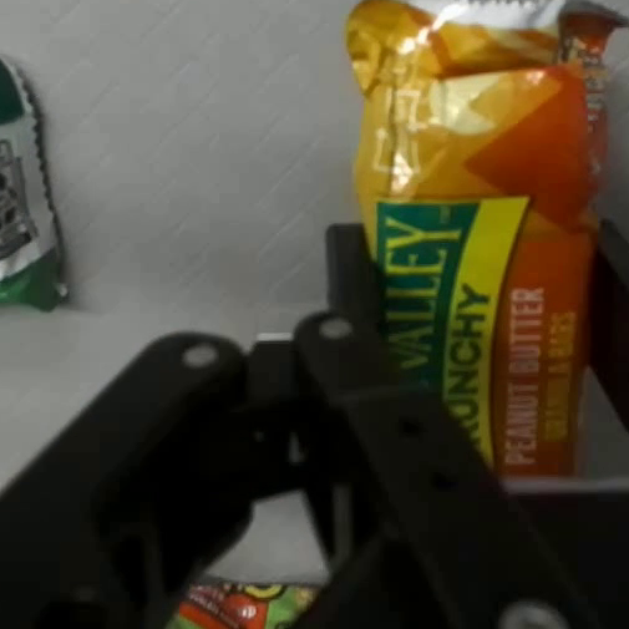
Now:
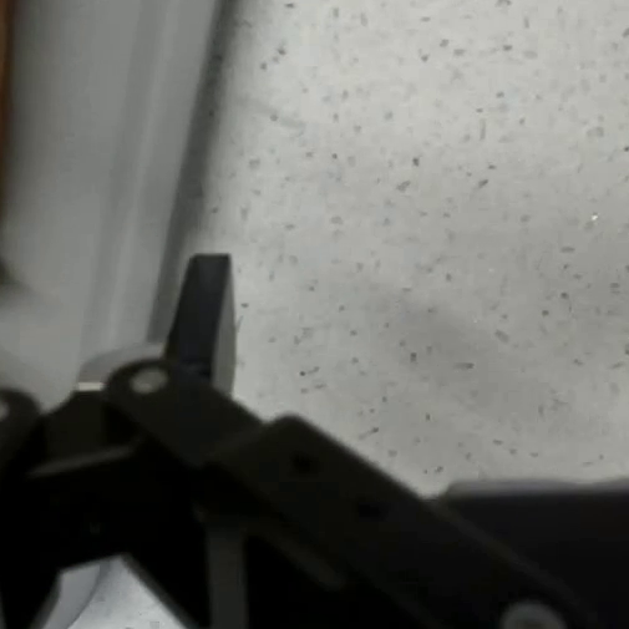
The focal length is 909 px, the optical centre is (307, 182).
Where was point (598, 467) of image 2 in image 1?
out of view
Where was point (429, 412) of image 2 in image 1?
out of view
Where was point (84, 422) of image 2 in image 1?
on the gripper
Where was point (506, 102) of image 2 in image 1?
out of view
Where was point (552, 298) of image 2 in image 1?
out of view
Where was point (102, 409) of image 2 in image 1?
on the gripper
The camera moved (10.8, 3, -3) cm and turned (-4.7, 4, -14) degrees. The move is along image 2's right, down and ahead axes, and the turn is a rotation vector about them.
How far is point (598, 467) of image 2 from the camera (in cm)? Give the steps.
In image 1: out of view, so can't triangulate
Estimated depth ≈ 26.9 cm
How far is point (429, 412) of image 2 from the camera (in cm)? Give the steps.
In image 1: out of view, so can't triangulate
Estimated depth ≈ 26.5 cm
